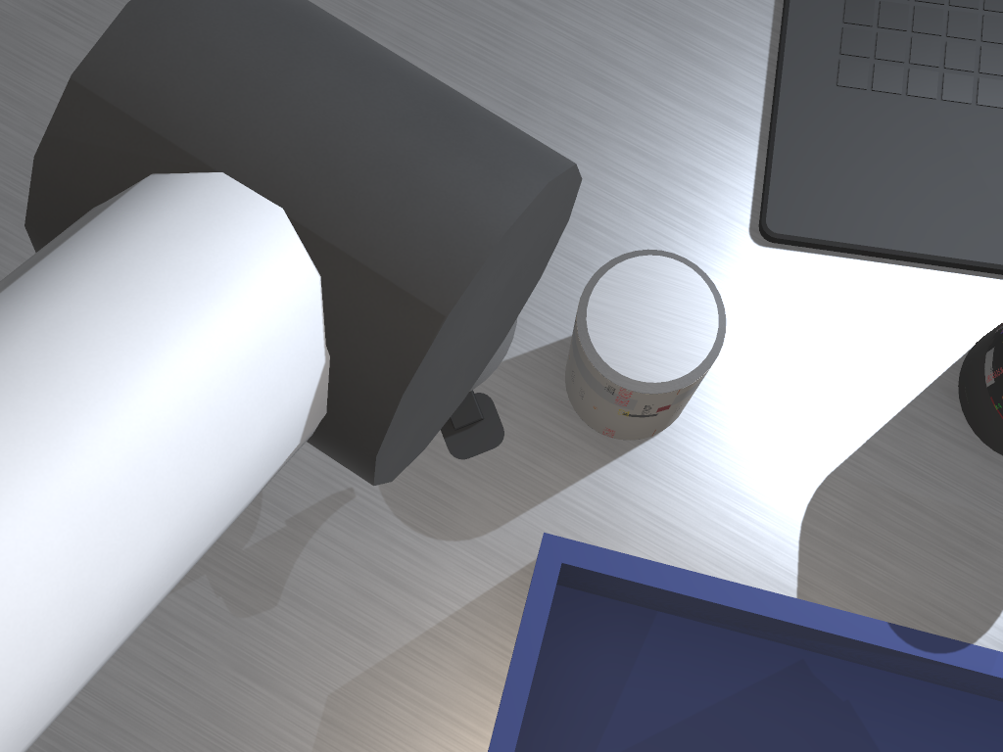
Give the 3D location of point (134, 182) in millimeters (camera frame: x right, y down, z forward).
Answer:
(-90, -47, 327)

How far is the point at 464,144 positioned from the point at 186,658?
1.386 ft

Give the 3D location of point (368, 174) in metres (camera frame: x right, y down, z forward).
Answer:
(-0.032, -0.048, 0.321)

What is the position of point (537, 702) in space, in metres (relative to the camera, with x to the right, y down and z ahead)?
(0.018, 0.162, 0.664)

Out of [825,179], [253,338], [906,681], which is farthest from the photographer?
[825,179]

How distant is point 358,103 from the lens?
33.0 centimetres

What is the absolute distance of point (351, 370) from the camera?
12.69 inches

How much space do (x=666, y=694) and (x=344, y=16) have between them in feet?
1.341

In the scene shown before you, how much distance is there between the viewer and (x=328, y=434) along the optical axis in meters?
0.342

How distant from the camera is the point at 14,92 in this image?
0.741 metres

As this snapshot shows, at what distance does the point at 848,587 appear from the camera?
68.0 centimetres

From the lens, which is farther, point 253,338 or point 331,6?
point 331,6

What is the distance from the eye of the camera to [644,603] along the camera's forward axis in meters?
0.651

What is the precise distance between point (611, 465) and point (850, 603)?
139 mm

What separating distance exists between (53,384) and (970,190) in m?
0.567

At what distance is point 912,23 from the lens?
0.737m

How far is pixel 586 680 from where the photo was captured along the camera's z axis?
2.186 feet

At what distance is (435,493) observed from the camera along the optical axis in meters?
0.691

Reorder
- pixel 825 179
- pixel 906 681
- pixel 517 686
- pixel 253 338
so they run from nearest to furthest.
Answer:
pixel 253 338 < pixel 517 686 < pixel 906 681 < pixel 825 179

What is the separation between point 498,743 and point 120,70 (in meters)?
0.328

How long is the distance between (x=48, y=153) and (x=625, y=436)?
401mm

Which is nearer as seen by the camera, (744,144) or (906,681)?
(906,681)
